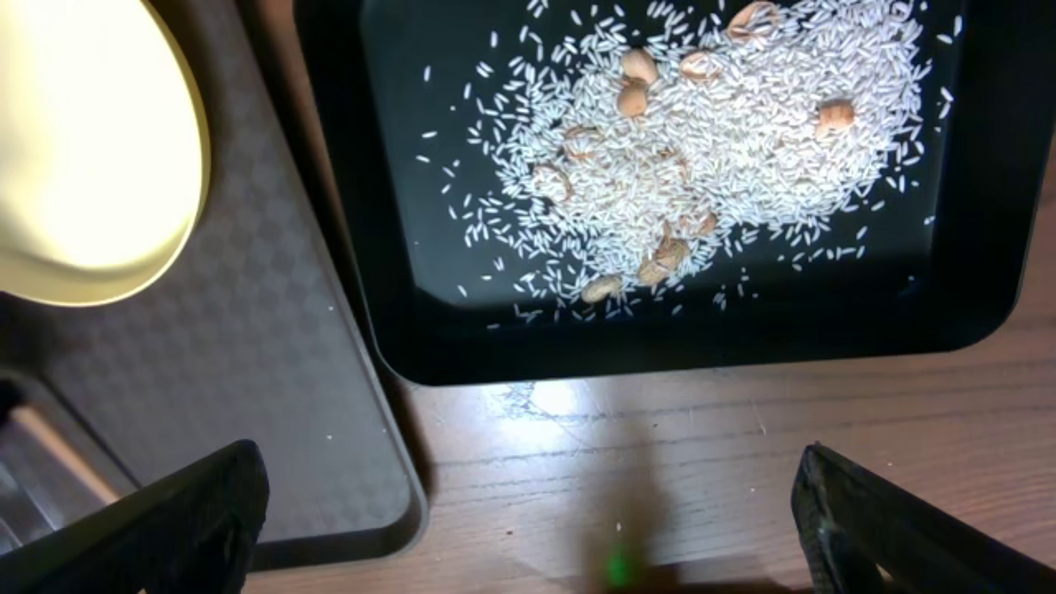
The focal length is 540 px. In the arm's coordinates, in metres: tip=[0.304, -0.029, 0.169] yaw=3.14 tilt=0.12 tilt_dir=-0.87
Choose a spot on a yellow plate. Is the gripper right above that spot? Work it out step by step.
Yellow plate: at (104, 132)
Going straight down, the gripper lands at: (553, 244)
Offset right in the image ≈ -0.225 m
Offset up in the image ≈ 0.053 m
Image right, in the arm's axes = (cos(yaw), sin(yaw)) = (cos(3.14), sin(3.14)) = (-1.000, 0.002)
Image up, in the arm's axes = (-sin(yaw), cos(yaw)) = (-0.002, -1.000)
Move = offset right × image right + offset up × image up = -0.225 × (-1.000, 0.002) + 0.053 × (-0.002, -1.000) = (0.225, -0.053) m
New position = tip + move = (0.304, -0.029) + (0.225, -0.053) = (0.529, -0.082) m
Distance to move = √(0.225² + (-0.053)²) = 0.231 m
Lined up (within 0.02 m)? 0.231 ≥ 0.02, so no
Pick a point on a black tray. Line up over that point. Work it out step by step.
Black tray: at (911, 299)
Going straight down, the gripper lands at: (553, 244)
Offset right in the image ≈ 0.171 m
Offset up in the image ≈ -0.023 m
Image right, in the arm's axes = (cos(yaw), sin(yaw)) = (cos(3.14), sin(3.14)) = (-1.000, 0.002)
Image up, in the arm's axes = (-sin(yaw), cos(yaw)) = (-0.002, -1.000)
Move = offset right × image right + offset up × image up = 0.171 × (-1.000, 0.002) + (-0.023) × (-0.002, -1.000) = (-0.171, 0.023) m
New position = tip + move = (0.304, -0.029) + (-0.171, 0.023) = (0.133, -0.006) m
Distance to move = √((-0.171)² + 0.023²) = 0.173 m
Already lined up (within 0.02 m)? 0.173 ≥ 0.02, so no
